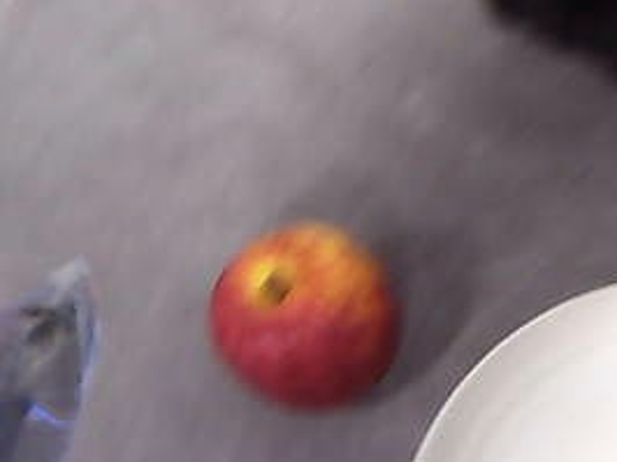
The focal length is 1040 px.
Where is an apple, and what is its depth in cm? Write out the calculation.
Pixel: (302, 300)
Edge pixels: (242, 251), (371, 381)
Size in the image = sqrt((371 - 242)**2 + (381 - 251)**2) = 183 px
Real size ~ 7.5 cm
Distance from the camera = focal length * real size / size in the image = 1040 * 7.5 / 183 = 42.6 cm
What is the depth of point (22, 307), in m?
0.11
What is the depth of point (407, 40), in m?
0.56
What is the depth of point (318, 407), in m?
0.45
